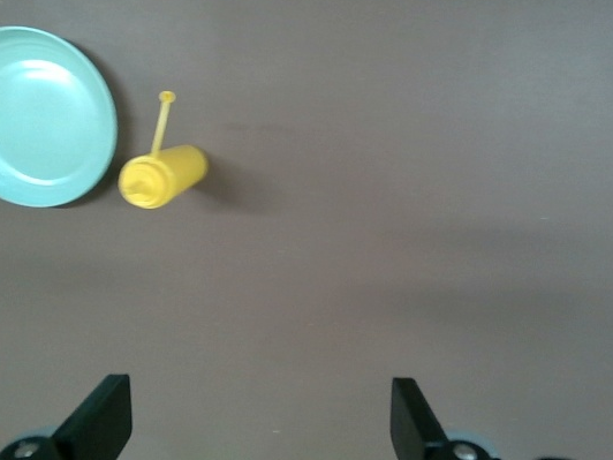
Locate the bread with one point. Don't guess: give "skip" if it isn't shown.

skip

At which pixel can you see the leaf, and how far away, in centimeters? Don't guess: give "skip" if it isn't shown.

skip

